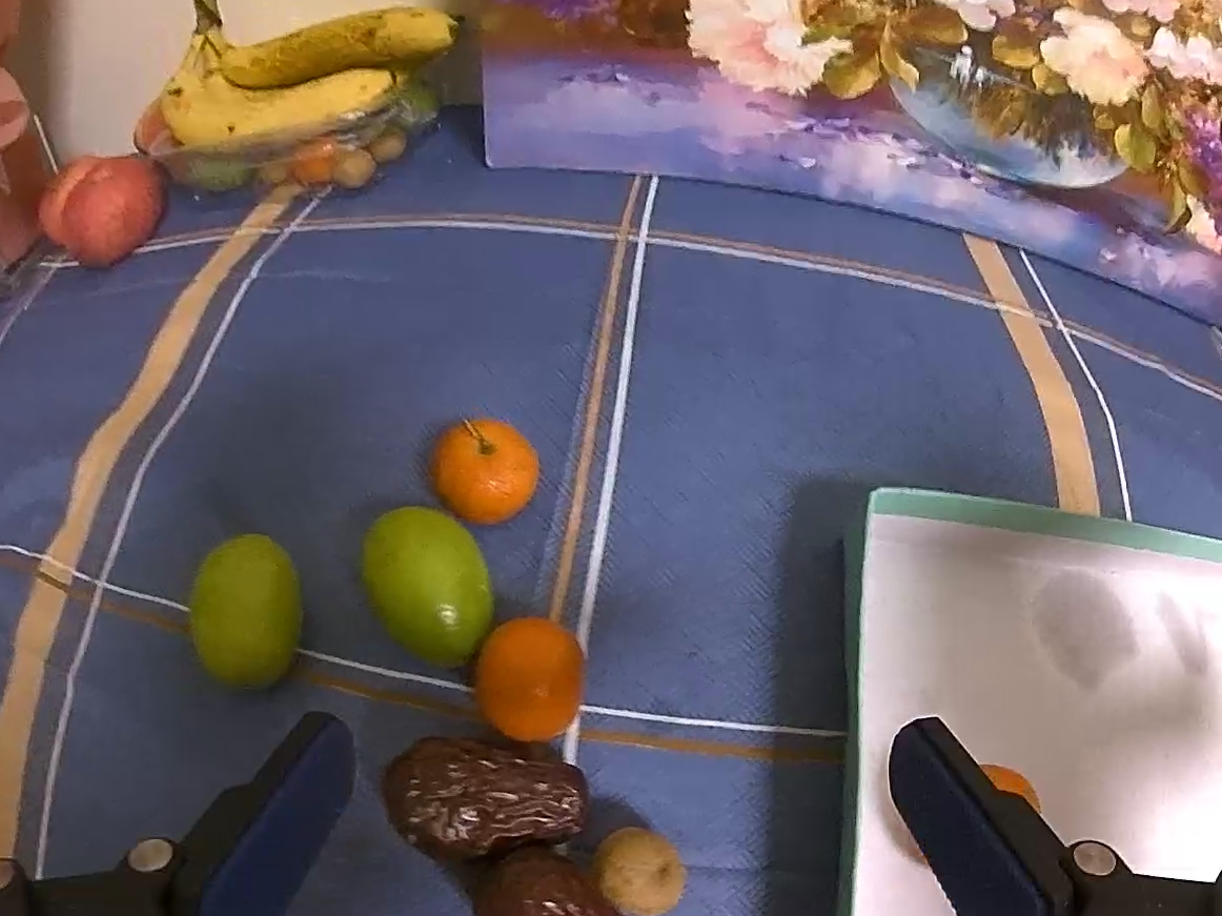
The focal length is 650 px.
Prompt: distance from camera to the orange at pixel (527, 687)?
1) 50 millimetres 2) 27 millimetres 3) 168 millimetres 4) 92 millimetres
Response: 3

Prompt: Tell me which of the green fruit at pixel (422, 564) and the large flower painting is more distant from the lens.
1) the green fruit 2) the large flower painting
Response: 2

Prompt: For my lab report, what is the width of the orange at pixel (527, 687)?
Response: 30 millimetres

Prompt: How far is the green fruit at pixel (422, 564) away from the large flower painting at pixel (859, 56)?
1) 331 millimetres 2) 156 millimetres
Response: 1

